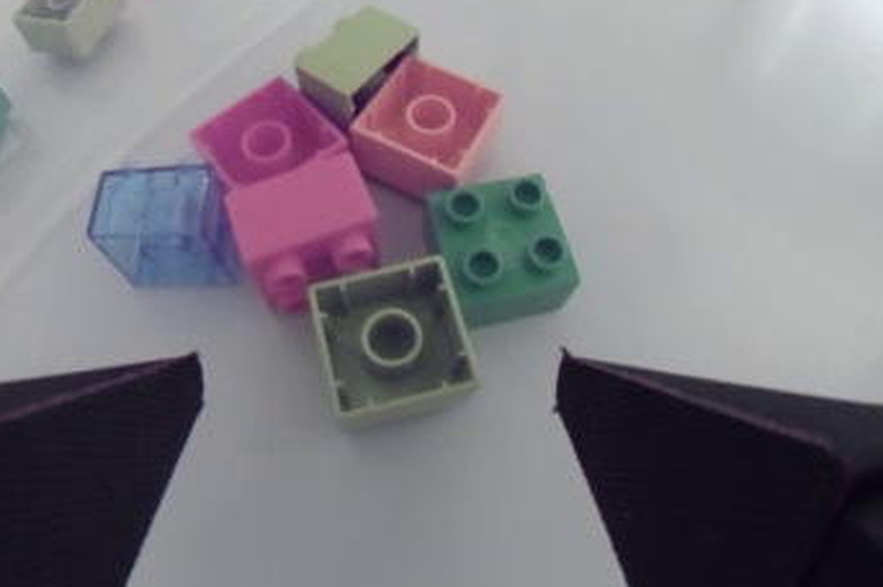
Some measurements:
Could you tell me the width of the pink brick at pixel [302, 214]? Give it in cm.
3.1
